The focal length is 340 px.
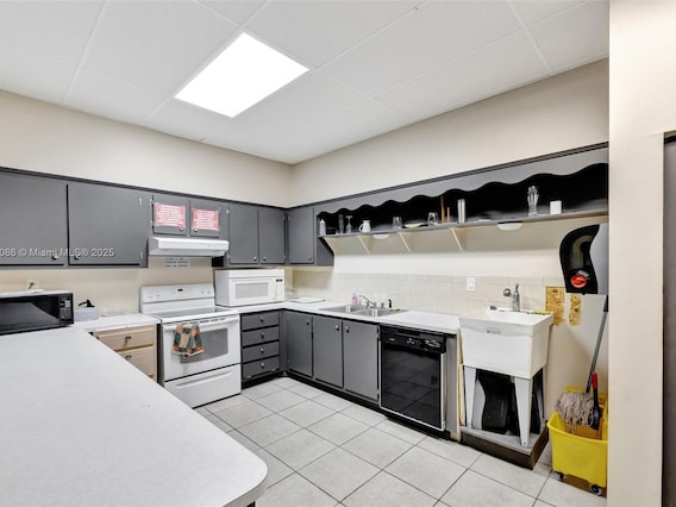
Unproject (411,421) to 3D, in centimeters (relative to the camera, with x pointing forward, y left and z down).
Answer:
(282, -62, 142)

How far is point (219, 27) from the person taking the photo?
2070mm

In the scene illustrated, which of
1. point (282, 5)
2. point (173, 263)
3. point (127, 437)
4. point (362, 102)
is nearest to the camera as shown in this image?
point (127, 437)

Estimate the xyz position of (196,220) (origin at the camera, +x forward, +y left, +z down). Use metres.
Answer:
(3.76, 1.57, -0.37)

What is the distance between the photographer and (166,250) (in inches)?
132

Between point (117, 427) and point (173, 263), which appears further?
point (173, 263)

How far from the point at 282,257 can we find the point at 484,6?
11.2ft

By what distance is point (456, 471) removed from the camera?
2.23 m

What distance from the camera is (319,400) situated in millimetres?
3382

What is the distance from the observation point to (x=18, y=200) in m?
2.72

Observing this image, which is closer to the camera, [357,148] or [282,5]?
[282,5]

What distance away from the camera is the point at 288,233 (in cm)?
460

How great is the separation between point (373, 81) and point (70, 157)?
281cm

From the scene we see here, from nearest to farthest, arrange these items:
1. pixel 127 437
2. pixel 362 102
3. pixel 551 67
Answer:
pixel 127 437 → pixel 551 67 → pixel 362 102

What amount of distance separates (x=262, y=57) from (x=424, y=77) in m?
1.22

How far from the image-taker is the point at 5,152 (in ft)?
9.19

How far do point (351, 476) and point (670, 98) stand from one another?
272 centimetres

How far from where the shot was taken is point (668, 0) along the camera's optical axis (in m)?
1.56

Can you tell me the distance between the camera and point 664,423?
1.57m

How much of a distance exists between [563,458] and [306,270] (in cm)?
346

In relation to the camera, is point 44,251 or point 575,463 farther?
point 44,251

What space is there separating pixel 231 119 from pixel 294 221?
157 centimetres

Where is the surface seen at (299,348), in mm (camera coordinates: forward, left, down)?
(3843, 438, 1082)
